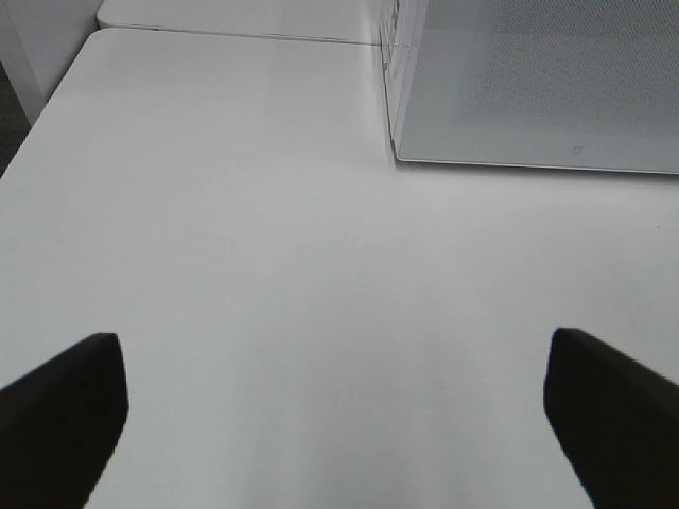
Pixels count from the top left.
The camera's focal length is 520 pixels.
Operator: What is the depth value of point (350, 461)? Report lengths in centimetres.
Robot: Depth: 32.9 centimetres.
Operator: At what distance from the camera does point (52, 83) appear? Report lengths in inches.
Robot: It's roughly 23.2 inches from the lens.
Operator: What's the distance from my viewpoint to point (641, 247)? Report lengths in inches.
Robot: The depth is 18.7 inches.
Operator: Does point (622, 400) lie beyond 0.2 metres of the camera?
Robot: No.
